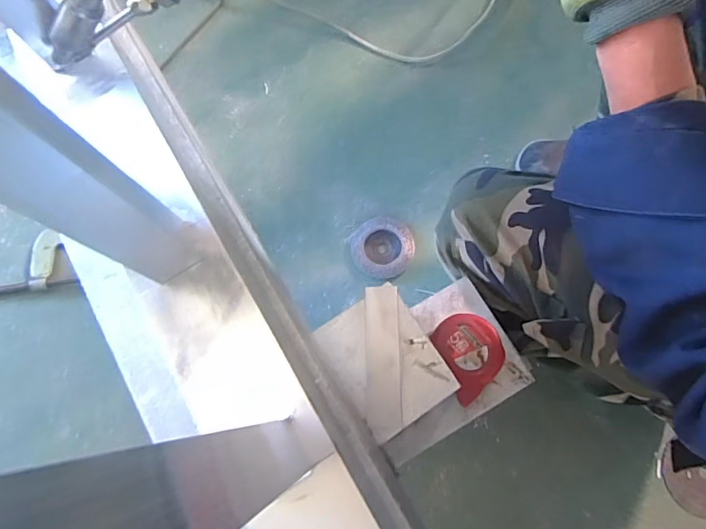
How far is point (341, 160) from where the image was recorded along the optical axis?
0.784 m

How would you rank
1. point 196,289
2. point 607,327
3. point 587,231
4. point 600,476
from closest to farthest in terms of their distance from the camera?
point 196,289 < point 587,231 < point 607,327 < point 600,476

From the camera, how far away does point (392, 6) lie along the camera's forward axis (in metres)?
0.845

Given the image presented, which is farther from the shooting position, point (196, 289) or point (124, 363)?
point (124, 363)

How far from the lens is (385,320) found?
0.364 meters

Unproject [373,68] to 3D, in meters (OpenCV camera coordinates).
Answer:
(0.035, -0.331, 0.821)

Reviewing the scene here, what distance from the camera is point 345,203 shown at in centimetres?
76.3

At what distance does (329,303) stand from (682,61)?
54.0cm

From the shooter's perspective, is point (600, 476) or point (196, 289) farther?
point (600, 476)

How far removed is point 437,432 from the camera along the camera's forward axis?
454 mm

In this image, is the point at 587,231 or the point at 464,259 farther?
the point at 464,259

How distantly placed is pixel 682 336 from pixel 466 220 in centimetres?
24.2

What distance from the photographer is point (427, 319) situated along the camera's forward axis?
1.571 feet

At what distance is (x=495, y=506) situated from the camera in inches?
24.91

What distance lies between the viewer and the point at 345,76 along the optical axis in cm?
82.6

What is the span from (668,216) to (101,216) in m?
0.282

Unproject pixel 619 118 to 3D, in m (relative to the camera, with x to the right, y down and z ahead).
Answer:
(0.154, -0.085, 0.275)

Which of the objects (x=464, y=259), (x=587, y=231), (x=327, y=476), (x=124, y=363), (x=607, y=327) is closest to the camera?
(x=327, y=476)

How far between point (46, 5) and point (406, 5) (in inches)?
27.66

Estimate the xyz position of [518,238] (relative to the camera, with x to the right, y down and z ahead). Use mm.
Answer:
(157, -25, 458)

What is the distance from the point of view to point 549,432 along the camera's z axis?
65.8 centimetres

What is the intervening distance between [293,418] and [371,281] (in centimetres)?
49.7

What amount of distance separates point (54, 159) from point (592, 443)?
69.6 centimetres
